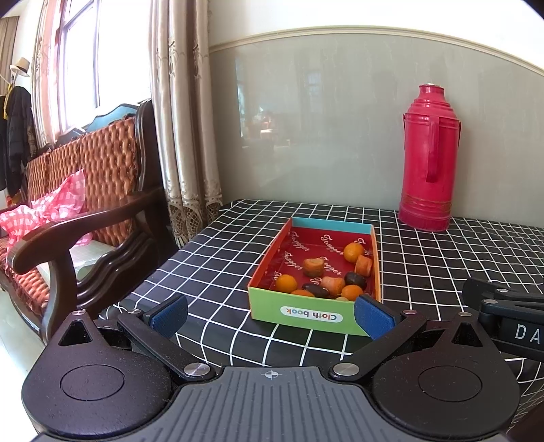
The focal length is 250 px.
(1) Depth reading at the box at pixel x=311, y=316?
A. 569 millimetres B. 303 millimetres
Solution: B
(2) I want to know how far point x=219, y=300 is from the box at pixel x=311, y=316.
A. 148 millimetres B. 80 millimetres
Solution: A
(3) Compute the norm of the vector from point x=442, y=86 to point x=179, y=129.
A. 1494 millimetres B. 5632 millimetres C. 770 millimetres D. 2901 millimetres
Solution: C
